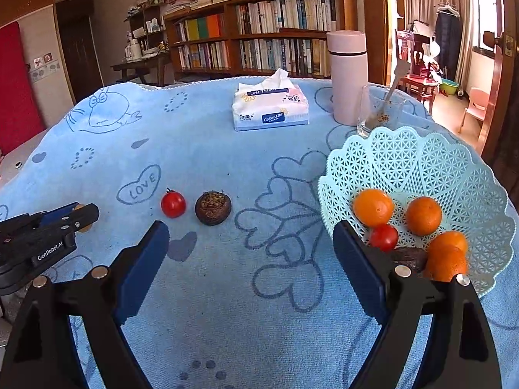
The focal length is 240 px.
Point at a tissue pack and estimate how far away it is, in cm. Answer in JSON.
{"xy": [269, 107], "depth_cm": 37.4}
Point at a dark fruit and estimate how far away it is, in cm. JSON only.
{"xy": [213, 208], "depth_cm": 23.6}
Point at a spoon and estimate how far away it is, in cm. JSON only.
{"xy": [380, 111], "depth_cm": 30.0}
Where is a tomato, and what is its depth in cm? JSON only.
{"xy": [173, 203], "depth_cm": 24.6}
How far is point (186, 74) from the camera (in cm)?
203.8
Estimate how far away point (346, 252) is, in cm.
9.2
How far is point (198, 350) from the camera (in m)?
0.132
